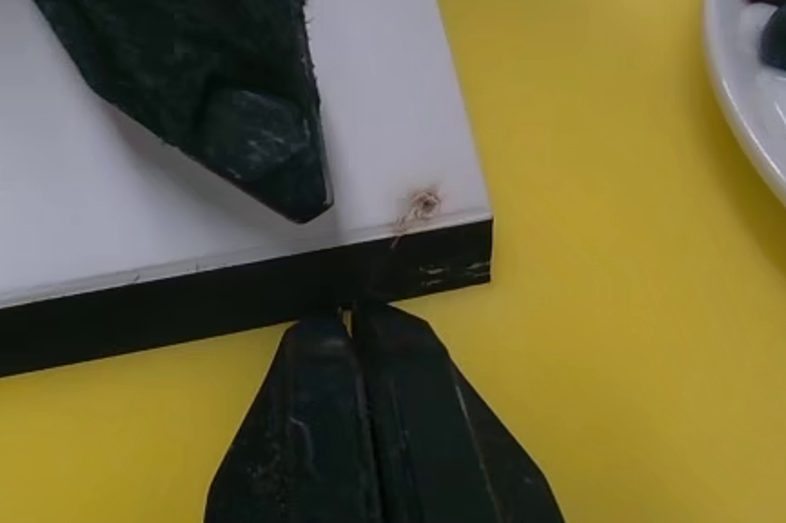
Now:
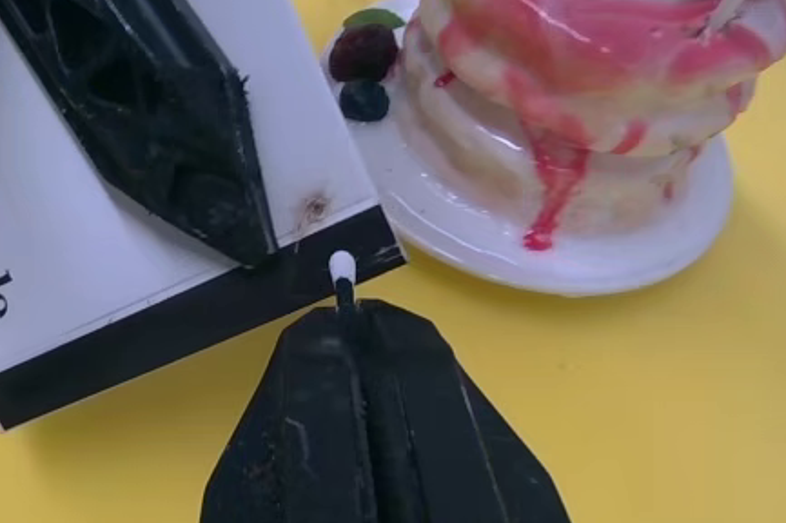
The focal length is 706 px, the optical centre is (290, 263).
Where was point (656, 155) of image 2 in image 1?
out of view
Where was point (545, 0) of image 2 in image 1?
out of view
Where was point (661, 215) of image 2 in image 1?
out of view
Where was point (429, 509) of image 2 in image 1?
on the gripper
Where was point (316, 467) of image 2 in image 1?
on the gripper
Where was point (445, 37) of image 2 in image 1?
out of view
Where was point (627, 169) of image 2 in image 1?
out of view
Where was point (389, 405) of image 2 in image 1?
on the gripper
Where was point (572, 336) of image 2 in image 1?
out of view
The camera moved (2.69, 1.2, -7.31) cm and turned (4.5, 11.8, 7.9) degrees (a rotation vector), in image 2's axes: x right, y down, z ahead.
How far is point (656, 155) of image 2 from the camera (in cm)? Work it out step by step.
Match in image 1: out of view, so can't triangulate
Estimated depth ≈ 16.1 cm
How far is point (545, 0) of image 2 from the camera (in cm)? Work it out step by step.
Match in image 1: out of view, so can't triangulate
Estimated depth ≈ 15.0 cm
